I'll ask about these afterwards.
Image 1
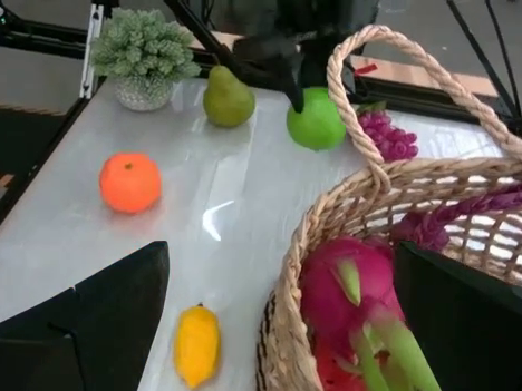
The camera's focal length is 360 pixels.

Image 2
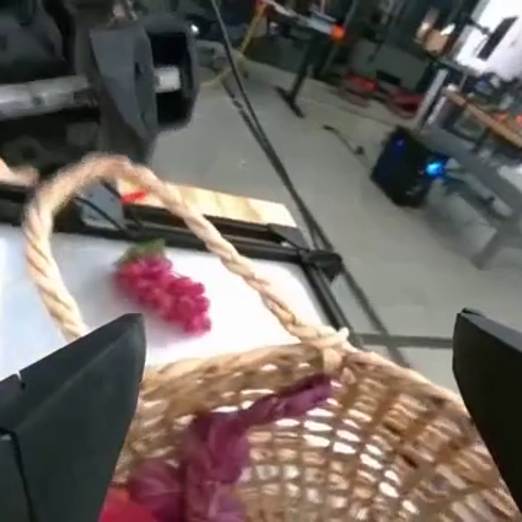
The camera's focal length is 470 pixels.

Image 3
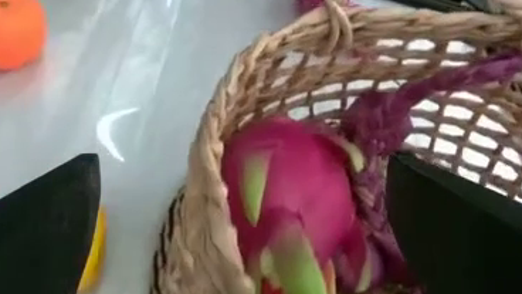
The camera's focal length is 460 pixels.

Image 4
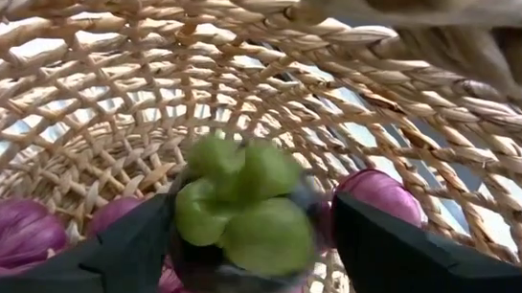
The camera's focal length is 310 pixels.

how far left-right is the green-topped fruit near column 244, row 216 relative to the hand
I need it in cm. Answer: left: 0.6
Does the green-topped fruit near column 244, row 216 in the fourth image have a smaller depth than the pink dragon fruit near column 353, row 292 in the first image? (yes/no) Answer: Yes
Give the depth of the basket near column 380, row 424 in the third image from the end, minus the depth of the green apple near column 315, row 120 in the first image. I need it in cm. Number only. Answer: -16.8
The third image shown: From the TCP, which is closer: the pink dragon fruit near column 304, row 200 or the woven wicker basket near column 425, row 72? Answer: pink dragon fruit
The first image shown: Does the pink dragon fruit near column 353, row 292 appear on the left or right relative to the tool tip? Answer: right
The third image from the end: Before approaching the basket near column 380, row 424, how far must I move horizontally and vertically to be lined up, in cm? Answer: right: 7.1, down: 17.0
